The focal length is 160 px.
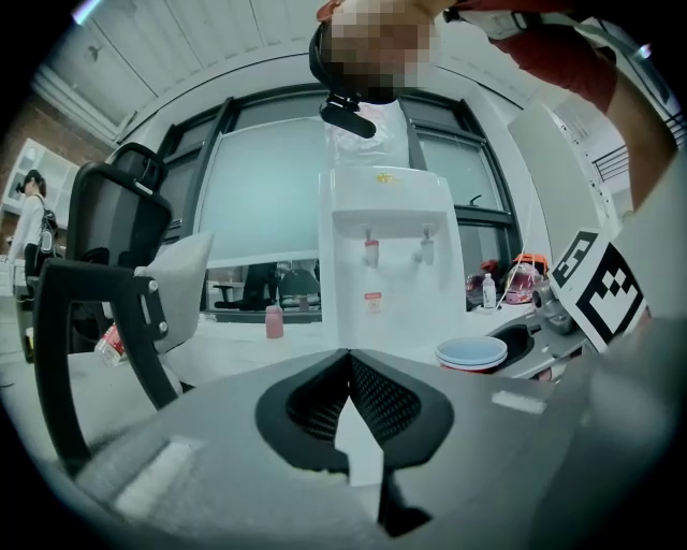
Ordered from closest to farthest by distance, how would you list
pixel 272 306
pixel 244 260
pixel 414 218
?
pixel 414 218 → pixel 272 306 → pixel 244 260

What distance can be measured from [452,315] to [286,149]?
1.40 metres

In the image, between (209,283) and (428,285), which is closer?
(428,285)

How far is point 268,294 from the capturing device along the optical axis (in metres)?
0.96

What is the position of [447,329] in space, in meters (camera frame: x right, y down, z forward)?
(0.223, 0.127, 0.314)

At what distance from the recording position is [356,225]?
12.25 inches

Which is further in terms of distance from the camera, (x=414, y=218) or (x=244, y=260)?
(x=244, y=260)

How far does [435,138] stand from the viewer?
1071 millimetres

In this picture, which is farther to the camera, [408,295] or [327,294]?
[408,295]

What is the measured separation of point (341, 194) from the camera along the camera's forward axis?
291mm

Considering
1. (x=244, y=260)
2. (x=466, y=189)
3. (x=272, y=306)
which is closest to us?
(x=272, y=306)

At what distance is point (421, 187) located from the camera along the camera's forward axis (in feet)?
0.99

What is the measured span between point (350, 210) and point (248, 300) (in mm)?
976

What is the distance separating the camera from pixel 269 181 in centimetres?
98.8

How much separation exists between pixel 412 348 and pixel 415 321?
6.0 centimetres

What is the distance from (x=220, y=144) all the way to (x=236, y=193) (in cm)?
64.2

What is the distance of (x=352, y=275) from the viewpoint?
31.6cm

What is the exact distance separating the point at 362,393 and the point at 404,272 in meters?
0.28

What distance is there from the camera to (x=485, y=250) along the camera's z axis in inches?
45.84

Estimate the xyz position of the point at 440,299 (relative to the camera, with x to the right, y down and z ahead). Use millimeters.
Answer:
(206, 60, 322)

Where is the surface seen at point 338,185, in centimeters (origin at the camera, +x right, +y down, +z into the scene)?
(-1.4, -16.8, 29.2)

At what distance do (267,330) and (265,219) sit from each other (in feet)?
2.32

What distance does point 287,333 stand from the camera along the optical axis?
72.9cm
